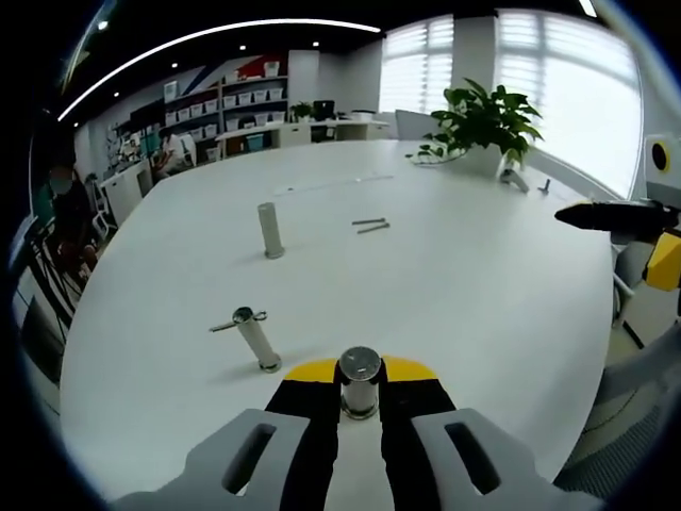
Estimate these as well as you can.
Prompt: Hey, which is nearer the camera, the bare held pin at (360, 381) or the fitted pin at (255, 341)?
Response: the bare held pin

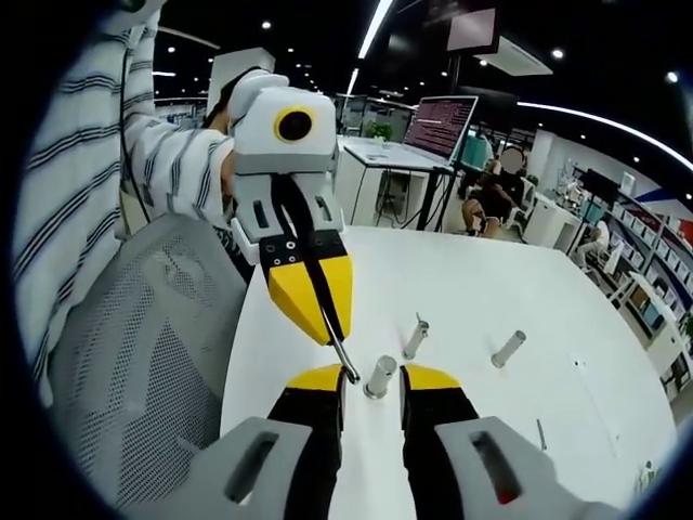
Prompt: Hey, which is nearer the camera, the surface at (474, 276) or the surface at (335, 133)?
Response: the surface at (335, 133)

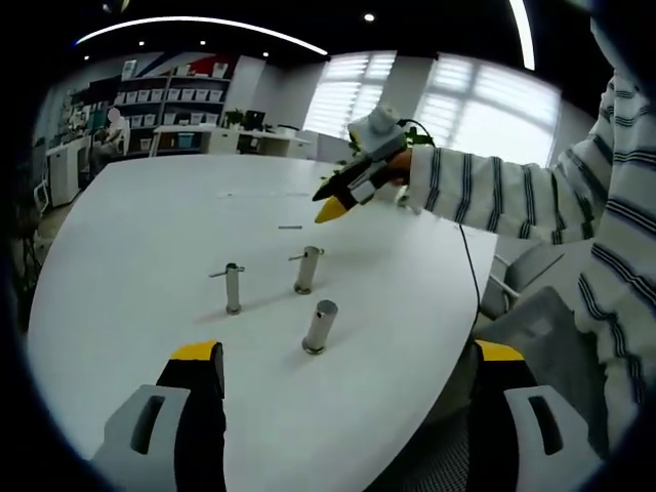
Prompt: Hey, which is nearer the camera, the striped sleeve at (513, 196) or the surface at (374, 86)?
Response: the striped sleeve at (513, 196)

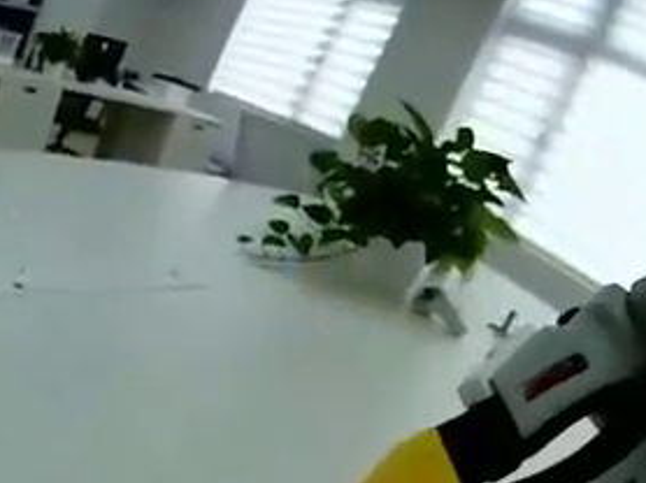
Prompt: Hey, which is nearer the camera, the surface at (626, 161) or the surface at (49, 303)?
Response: the surface at (49, 303)

